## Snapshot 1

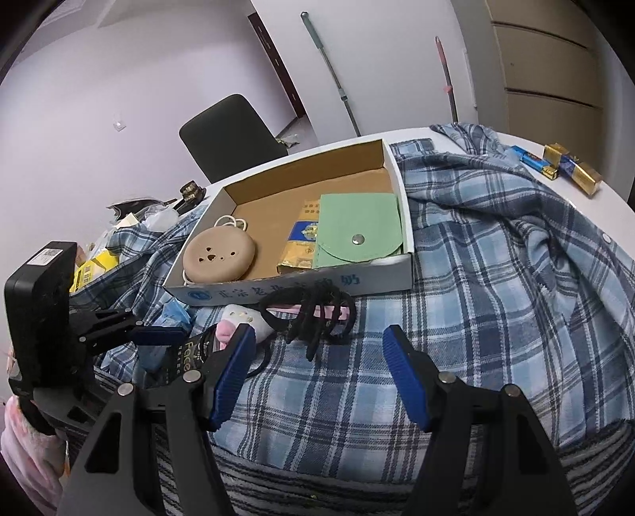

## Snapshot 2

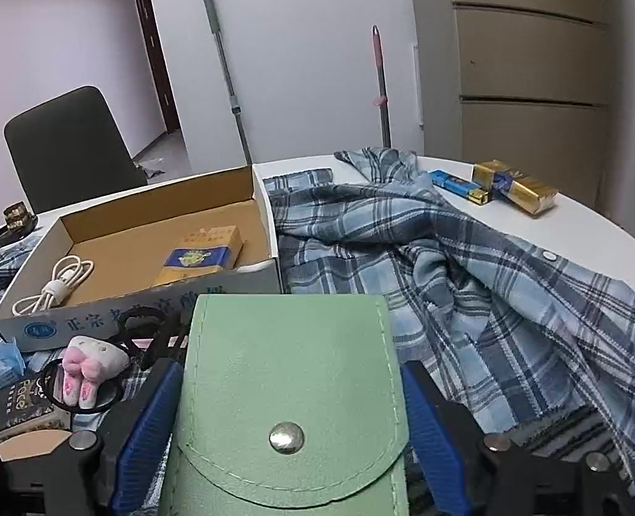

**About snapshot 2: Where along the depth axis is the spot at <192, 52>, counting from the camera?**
about 1.230 m

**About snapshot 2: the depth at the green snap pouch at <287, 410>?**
about 0.103 m

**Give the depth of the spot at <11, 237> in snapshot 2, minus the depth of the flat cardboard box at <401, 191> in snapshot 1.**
0.270 m

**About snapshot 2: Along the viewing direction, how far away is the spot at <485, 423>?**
about 0.163 m

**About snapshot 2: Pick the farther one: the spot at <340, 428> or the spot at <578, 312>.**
the spot at <578, 312>

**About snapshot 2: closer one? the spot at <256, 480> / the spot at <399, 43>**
the spot at <256, 480>

